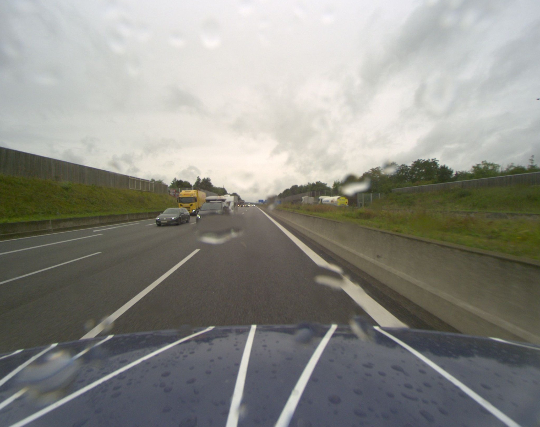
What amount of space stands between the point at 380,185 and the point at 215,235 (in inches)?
2497

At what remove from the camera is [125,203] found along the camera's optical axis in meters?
32.4

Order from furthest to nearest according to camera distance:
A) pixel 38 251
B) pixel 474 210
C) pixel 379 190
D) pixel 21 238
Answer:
pixel 379 190 → pixel 474 210 → pixel 21 238 → pixel 38 251

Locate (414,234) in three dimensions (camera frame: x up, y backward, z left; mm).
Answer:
(-491, -5964, -3421)

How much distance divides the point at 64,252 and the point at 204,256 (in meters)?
6.04

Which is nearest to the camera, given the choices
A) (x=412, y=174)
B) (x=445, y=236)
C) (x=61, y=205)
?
(x=445, y=236)

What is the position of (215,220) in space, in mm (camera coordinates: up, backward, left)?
(-473, -16058, 3766)

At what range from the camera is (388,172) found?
252 feet

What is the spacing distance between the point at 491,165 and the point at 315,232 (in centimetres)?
4451

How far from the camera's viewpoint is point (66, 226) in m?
16.7

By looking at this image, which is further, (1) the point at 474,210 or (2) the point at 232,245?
(1) the point at 474,210

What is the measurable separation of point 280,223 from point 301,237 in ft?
25.0

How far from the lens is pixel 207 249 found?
887cm

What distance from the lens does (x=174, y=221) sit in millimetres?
18599

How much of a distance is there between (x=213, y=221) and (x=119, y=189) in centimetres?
2776

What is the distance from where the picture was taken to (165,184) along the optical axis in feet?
192

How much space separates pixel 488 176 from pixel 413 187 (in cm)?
1418

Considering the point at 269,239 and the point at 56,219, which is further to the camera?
the point at 56,219

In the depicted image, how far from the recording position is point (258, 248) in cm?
885

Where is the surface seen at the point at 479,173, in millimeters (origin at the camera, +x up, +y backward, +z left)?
(6104, -37938, -31292)

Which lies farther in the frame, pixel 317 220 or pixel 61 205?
pixel 61 205

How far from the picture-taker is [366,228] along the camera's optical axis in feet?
22.8

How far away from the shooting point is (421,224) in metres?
6.54
